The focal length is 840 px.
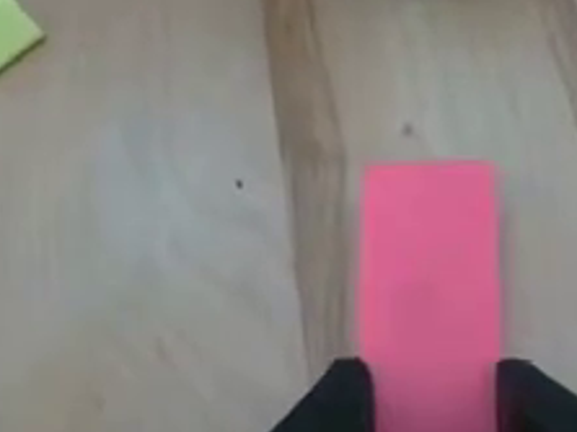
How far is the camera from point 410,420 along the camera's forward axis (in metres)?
0.102

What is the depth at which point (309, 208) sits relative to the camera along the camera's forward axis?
129mm

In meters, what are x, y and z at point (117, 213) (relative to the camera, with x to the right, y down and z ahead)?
(-0.026, 0.000, 0.133)

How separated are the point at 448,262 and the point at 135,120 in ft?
0.198

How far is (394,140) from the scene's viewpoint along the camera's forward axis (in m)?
0.133

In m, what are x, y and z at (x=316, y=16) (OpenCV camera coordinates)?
(0.005, -0.035, 0.149)

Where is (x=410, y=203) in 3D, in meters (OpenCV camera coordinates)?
(0.017, -0.002, 0.118)

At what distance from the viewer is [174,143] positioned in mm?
139

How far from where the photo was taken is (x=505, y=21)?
14.2cm

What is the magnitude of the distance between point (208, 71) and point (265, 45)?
0.011 metres

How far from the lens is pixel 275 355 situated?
0.117 metres

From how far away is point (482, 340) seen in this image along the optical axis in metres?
0.105

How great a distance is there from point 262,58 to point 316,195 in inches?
1.17

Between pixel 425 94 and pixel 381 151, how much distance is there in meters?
0.013

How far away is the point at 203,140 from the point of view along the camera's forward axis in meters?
0.138

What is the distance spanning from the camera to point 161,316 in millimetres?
123
